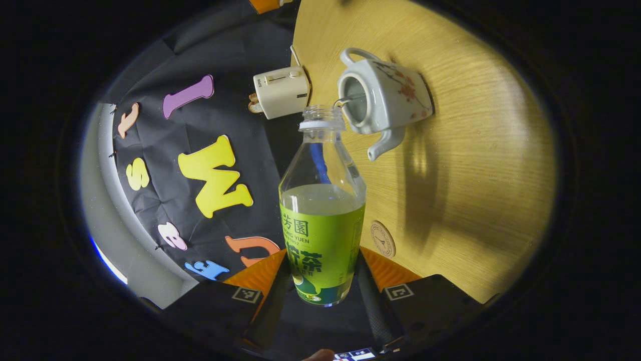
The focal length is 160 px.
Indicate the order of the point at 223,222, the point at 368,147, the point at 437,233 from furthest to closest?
the point at 223,222 → the point at 368,147 → the point at 437,233

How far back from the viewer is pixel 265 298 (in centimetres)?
6.2

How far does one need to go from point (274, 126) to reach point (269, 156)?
144 mm

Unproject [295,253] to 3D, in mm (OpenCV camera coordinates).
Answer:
(-18, 55, 102)

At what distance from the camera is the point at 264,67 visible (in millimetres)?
497

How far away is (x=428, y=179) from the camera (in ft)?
0.46

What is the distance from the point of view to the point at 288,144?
61.5 centimetres

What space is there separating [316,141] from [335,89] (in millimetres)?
251

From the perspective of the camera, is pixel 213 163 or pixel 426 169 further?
pixel 213 163

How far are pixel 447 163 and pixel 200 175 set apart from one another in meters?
0.79

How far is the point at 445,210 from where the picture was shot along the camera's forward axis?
0.411 ft

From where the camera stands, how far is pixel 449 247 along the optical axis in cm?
12.0

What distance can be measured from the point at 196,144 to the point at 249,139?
26.9 centimetres

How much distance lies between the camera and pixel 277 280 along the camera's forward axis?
0.09 m

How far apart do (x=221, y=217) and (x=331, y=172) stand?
2.440 ft

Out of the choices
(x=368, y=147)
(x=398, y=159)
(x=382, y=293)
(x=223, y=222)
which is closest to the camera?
(x=382, y=293)

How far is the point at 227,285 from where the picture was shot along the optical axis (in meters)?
0.06

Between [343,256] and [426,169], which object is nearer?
[343,256]

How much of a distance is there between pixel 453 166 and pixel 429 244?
0.12m

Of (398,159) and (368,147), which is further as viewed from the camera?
(368,147)

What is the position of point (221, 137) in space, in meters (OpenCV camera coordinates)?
(-0.421, -0.222, 0.552)

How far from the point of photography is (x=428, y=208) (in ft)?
0.50

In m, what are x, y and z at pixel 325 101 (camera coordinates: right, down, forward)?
(0.010, -0.228, 0.342)
